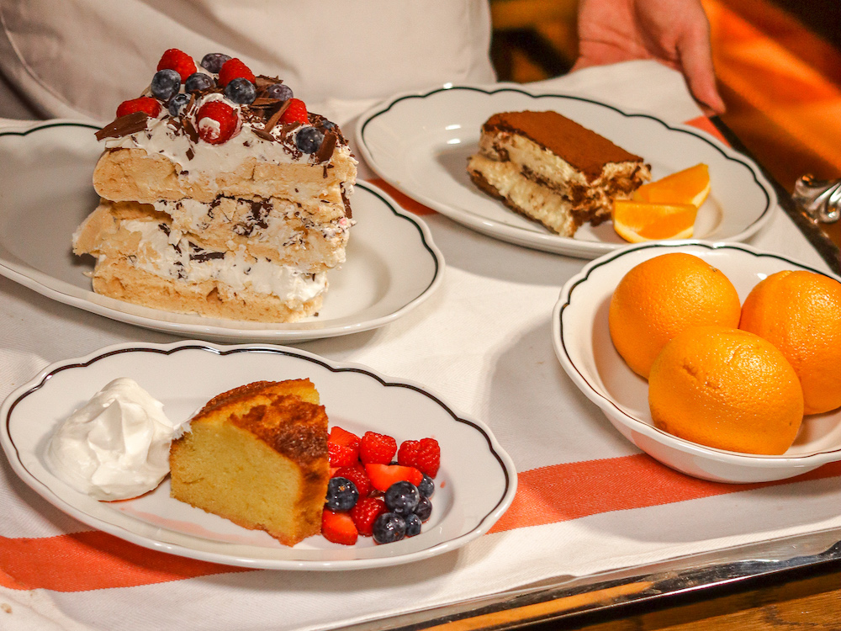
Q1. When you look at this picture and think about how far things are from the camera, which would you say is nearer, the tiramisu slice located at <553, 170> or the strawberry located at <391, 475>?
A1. The strawberry is in front.

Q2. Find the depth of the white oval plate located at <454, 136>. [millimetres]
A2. 802 mm, roughly.

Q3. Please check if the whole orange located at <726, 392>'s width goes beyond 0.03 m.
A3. yes

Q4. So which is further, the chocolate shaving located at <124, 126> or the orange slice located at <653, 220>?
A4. My answer is the orange slice.

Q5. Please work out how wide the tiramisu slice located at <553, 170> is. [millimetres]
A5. roughly 68 mm

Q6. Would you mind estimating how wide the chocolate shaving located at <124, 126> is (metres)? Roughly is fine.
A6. About 0.01 m across.

